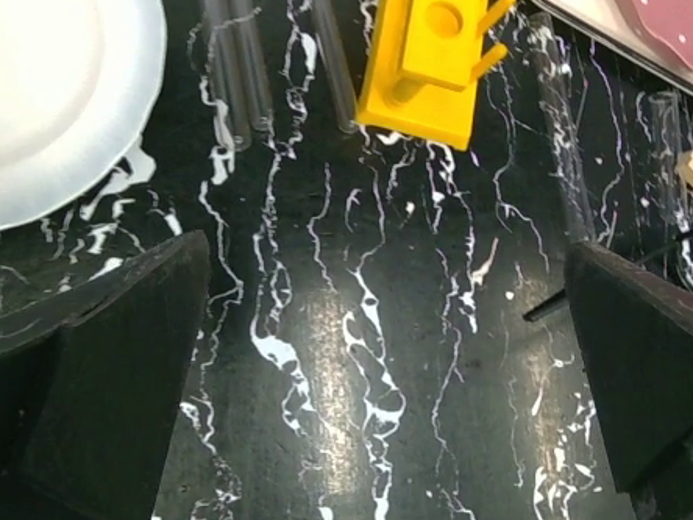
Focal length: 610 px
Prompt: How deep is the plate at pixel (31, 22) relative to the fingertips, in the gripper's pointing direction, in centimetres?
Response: 19.6

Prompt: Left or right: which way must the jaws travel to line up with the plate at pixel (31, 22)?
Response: left

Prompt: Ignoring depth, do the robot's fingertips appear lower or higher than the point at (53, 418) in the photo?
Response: higher

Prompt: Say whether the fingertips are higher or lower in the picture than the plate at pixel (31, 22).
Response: lower

